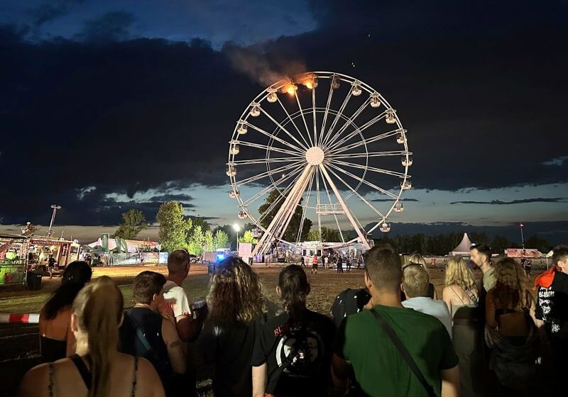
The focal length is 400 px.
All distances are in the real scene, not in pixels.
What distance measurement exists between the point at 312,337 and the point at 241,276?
0.75 m

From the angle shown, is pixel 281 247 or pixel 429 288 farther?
pixel 281 247

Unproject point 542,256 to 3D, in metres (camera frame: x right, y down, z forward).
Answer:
(35.08, 7.84, 54.28)

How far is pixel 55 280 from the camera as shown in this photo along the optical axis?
1084 inches

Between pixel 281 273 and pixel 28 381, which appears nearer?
pixel 28 381

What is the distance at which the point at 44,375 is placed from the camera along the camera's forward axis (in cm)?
179

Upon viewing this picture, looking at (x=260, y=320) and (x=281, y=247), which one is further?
(x=281, y=247)

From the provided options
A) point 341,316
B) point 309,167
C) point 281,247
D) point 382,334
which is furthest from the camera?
point 281,247

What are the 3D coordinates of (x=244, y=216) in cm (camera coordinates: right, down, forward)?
(-353, 162, 3584)

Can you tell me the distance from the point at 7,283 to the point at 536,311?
904 inches

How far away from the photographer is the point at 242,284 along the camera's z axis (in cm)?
331

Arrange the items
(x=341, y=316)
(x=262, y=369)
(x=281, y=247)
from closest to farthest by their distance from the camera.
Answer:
(x=262, y=369), (x=341, y=316), (x=281, y=247)

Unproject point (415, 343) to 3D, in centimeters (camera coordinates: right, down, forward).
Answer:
(77, 85, 235)

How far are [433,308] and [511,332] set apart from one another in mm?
1141

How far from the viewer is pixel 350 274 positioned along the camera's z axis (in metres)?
30.7

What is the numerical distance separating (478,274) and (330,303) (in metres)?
22.9

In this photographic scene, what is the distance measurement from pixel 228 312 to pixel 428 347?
1.55 meters

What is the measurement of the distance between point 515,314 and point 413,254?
175cm

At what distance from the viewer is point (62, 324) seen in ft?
11.9

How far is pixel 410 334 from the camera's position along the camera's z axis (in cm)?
236

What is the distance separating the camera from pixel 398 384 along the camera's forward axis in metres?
2.34

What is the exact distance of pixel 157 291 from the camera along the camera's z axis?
11.6ft

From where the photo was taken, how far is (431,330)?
7.78 feet
